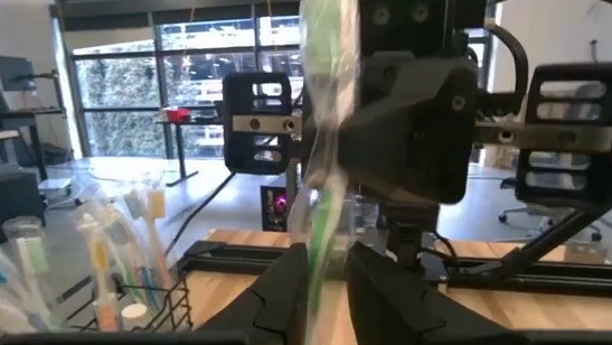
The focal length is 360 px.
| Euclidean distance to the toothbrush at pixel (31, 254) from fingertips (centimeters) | 28.0 |
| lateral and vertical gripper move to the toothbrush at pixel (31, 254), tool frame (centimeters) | 21.9 to the left, 8.7 down |
